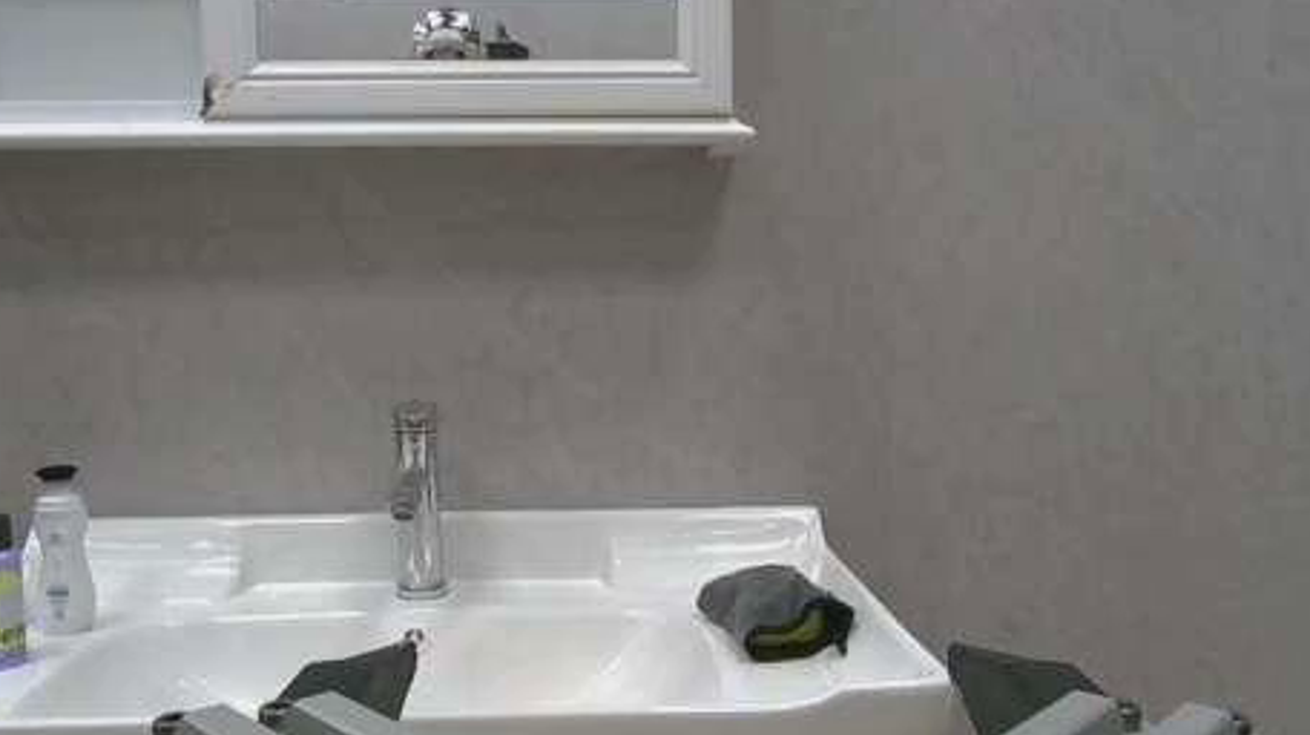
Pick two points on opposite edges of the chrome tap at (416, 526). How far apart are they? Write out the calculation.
Actual size ≈ 17.6 cm
Edges: (410, 403), (420, 598)
Apparent size = √((420 - 410)² + (598 - 403)²) = 195 px
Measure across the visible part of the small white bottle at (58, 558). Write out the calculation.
Actual size ≈ 13.4 cm
Edges: (58, 466), (58, 633)
Apparent size = 633 - 466 = 167 px
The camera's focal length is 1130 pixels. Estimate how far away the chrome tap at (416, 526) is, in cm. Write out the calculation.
Depth = focal length · actual size / apparent size = 1130 · 17.6 / 195 = 102.0 cm
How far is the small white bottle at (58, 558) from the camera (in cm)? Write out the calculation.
Depth = focal length · actual size / apparent size = 1130 · 13.4 / 167 = 90.7 cm
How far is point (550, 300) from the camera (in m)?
1.028
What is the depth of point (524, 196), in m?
1.017
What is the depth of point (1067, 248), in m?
1.030
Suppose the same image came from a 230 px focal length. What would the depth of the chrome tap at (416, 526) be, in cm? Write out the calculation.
Depth = focal length · actual size / apparent size = 230 · 17.6 / 195 = 20.8 cm
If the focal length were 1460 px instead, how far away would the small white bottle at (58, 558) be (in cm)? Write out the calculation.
Depth = focal length · actual size / apparent size = 1460 · 13.4 / 167 = 117.1 cm
